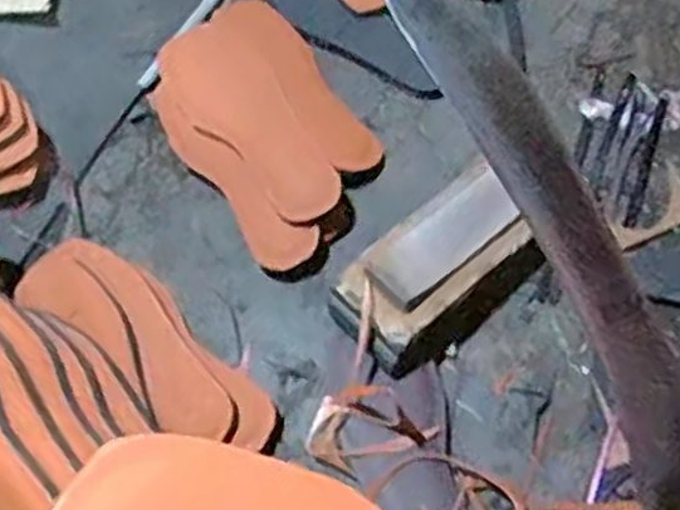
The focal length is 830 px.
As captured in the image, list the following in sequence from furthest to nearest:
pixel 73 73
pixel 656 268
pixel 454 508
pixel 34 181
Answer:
pixel 73 73 > pixel 34 181 > pixel 656 268 > pixel 454 508

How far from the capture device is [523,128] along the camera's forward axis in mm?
793

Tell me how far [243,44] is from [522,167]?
0.953 ft

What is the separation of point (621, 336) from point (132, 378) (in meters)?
0.40

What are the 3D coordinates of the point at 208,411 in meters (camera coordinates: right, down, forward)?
(-0.105, 0.124, 0.669)

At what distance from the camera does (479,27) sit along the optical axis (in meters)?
0.86

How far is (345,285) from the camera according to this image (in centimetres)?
67.8

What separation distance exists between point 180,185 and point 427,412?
1.080 feet

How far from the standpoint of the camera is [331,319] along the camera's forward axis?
0.73 m

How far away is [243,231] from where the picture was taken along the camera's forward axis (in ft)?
2.50

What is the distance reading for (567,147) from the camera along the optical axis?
2.555 ft

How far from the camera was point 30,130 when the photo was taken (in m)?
0.78

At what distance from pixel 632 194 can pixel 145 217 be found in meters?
0.46

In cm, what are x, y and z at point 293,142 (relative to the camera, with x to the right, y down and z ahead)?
(-4.3, -10.4, 76.2)

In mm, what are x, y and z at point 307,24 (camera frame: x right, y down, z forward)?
(-36, -250, 888)

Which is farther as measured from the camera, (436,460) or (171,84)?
(171,84)

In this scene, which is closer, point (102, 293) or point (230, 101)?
point (102, 293)

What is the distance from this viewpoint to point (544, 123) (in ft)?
2.61

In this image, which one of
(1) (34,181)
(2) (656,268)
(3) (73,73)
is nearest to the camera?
(2) (656,268)

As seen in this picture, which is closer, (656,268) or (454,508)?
(454,508)

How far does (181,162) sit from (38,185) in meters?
0.14

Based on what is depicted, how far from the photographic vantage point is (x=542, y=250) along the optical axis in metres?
0.74

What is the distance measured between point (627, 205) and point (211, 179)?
15.08 inches
